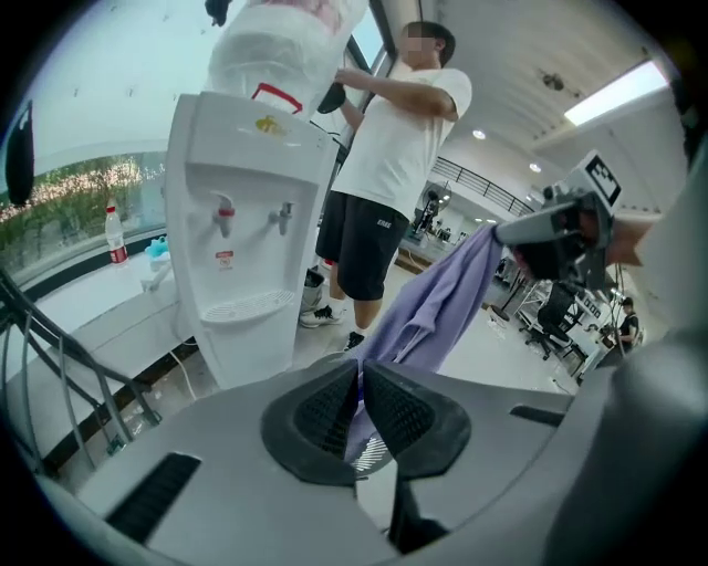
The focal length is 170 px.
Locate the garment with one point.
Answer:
(438,305)

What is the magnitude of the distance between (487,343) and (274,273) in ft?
6.626

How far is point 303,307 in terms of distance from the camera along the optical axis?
94.0cm

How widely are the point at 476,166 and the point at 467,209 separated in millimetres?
1684

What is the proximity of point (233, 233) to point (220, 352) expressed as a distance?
0.303 m

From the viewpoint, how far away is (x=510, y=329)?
1.945 m

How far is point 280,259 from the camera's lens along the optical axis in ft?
1.260

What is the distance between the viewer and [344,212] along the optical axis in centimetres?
64.4

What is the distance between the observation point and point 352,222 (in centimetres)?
55.6

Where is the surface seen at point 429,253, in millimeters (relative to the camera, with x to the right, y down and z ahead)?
(1299, -499, 2849)

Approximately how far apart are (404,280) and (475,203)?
5688mm

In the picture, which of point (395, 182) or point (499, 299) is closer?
point (395, 182)

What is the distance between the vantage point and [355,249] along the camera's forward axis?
1.881 ft

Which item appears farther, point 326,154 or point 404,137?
point 404,137

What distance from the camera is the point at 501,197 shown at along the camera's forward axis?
15.275 feet

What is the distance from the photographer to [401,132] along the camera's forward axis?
1.388 ft

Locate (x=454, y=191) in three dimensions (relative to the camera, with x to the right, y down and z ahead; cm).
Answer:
(361.6, -336.4, 531.9)

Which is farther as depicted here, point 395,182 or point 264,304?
point 395,182
